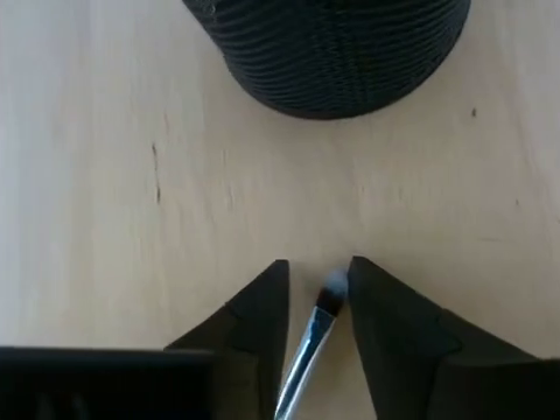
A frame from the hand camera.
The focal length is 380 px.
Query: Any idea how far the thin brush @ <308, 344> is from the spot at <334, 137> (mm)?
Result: Roughly 57mm in a straight line.
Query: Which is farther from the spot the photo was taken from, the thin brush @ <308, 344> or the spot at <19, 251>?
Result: the spot at <19, 251>
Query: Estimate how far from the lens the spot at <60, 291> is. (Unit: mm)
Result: 121mm.
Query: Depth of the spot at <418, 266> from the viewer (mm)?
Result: About 96mm from the camera.
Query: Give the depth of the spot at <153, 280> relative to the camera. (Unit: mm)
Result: Approximately 113mm.
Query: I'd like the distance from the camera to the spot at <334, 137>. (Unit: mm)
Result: It's 106mm away.
